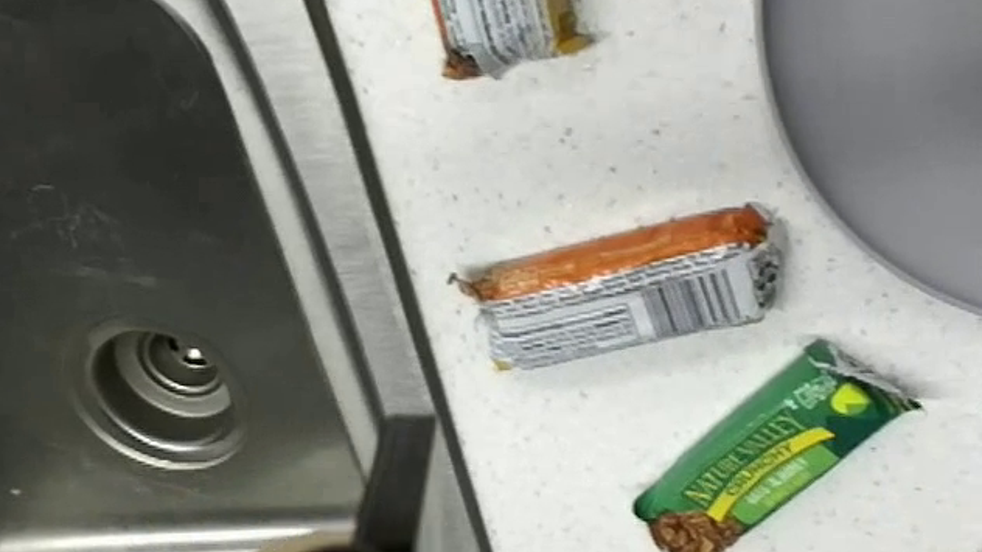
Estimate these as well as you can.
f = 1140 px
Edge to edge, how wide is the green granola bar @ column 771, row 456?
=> 4.6 cm
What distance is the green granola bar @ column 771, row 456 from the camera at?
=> 45.8 cm
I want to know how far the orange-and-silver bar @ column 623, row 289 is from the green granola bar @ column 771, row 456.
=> 10.4 cm
